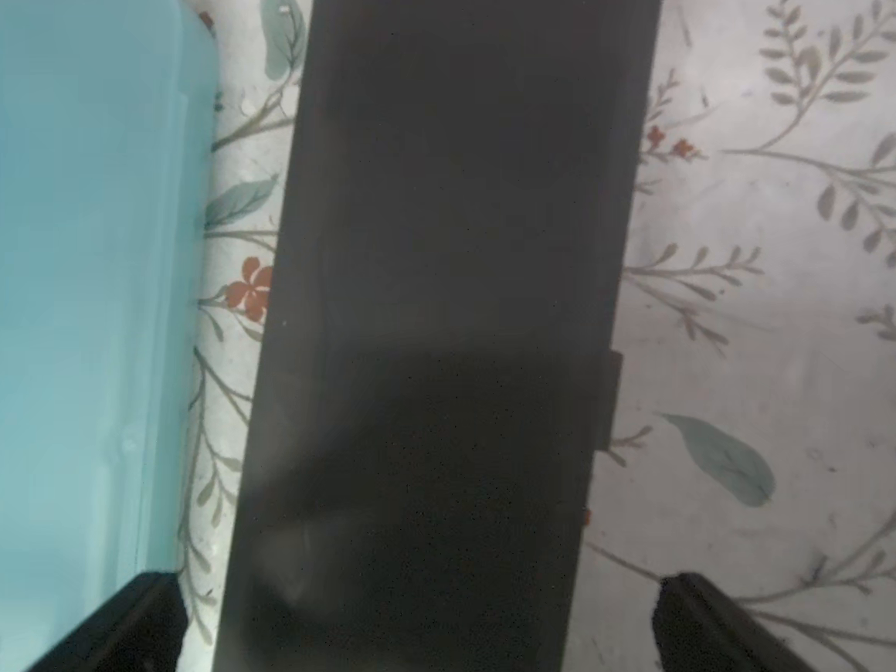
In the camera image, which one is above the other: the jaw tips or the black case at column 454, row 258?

the black case at column 454, row 258

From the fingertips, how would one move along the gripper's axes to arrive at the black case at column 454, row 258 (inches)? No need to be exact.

right: 0, up: 2, forward: 2

